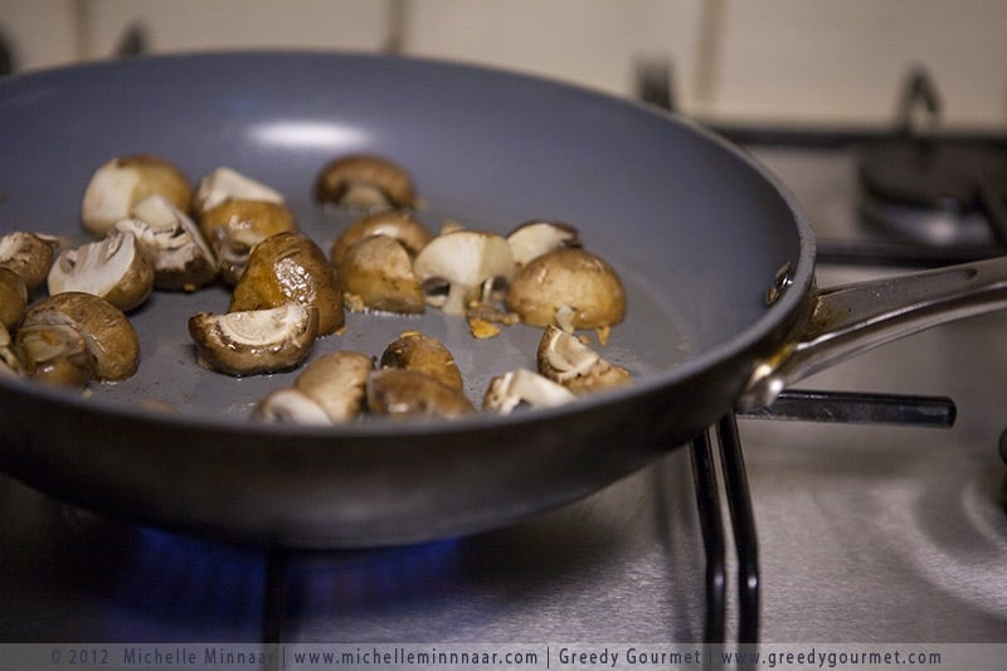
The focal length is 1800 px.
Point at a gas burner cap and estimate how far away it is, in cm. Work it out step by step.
Position in the image: (925, 223)
Endpoints: (860, 212), (995, 237)
Apparent size = √((995 − 860)² + (237 − 212)²) = 137 px
Actual size ≈ 5.3 cm
Depth = focal length × actual size ÷ apparent size = 1800 × 5.3 ÷ 137 = 69.6 cm
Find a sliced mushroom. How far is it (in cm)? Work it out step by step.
Position in the image: (256, 339)
Endpoints: (195, 344), (317, 332)
Apparent size = √((317 − 195)² + (344 − 332)²) = 123 px
Actual size ≈ 3.6 cm
Depth = focal length × actual size ÷ apparent size = 1800 × 3.6 ÷ 123 = 52.7 cm
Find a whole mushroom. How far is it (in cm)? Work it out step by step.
Position in the image: (93, 330)
Endpoints: (43, 298), (139, 361)
Apparent size = √((139 − 43)² + (361 − 298)²) = 115 px
Actual size ≈ 3.3 cm
Depth = focal length × actual size ÷ apparent size = 1800 × 3.3 ÷ 115 = 51.7 cm
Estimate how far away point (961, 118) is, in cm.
81.0
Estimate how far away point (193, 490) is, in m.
0.434
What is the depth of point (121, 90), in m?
0.652
